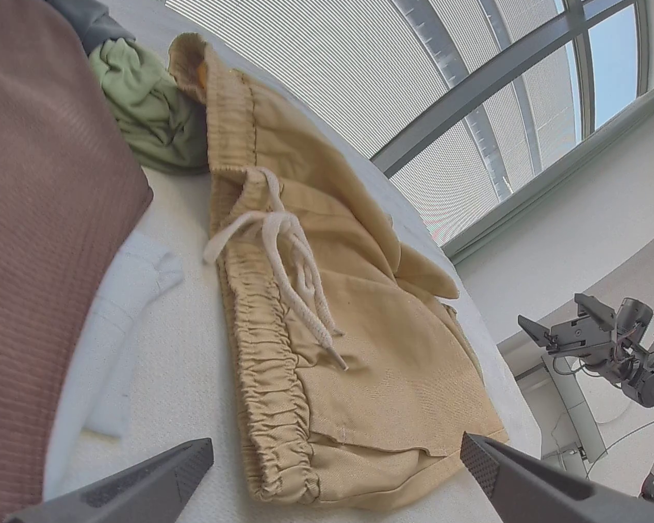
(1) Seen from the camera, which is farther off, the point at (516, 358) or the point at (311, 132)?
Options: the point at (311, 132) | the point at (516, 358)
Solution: the point at (516, 358)
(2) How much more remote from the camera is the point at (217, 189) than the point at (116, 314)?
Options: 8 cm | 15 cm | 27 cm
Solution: 8 cm
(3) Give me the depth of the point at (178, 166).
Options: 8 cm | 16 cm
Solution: 16 cm
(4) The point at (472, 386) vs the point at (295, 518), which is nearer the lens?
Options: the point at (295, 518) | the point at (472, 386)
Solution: the point at (295, 518)
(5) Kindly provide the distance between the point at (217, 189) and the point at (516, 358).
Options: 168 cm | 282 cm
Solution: 282 cm
